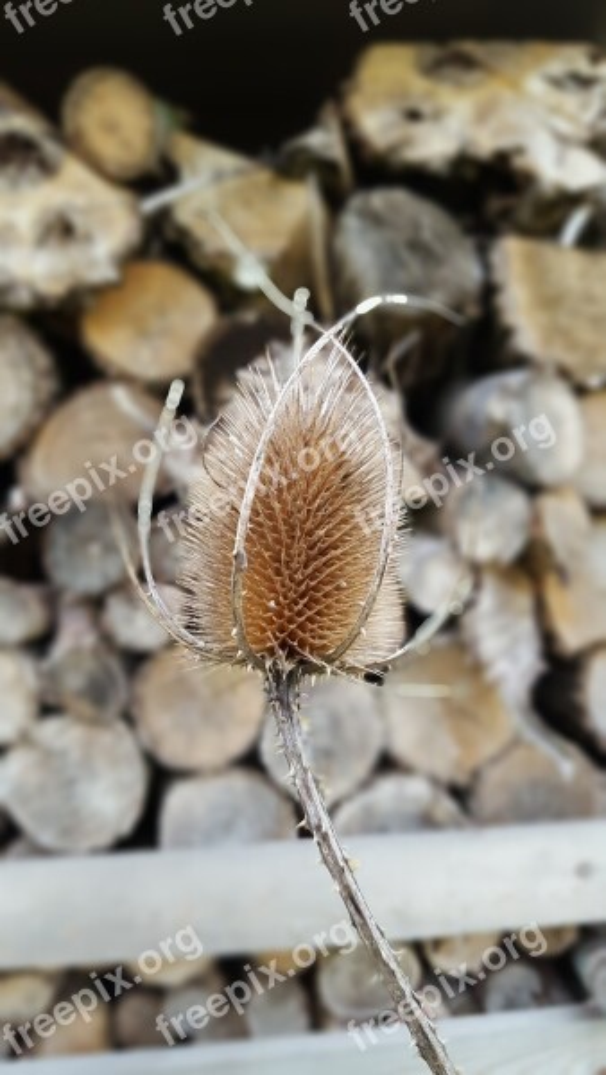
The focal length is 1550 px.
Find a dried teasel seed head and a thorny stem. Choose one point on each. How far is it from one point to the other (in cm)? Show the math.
Dried teasel seed head: at (296, 525), depth ~ 31.2 cm
Thorny stem: at (346, 878), depth ~ 30.1 cm
Difference across the image ~ 6.9 cm
Depth difference = 31.2 - 30.1 = 1.1 cm
Straight-line distance = sqrt(difference across the image**2 + depth difference**2) = sqrt(6.9**2 + 1.1**2) = 7.0 cm
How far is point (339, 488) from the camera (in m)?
0.314
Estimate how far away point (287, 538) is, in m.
0.313
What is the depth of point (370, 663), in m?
0.326
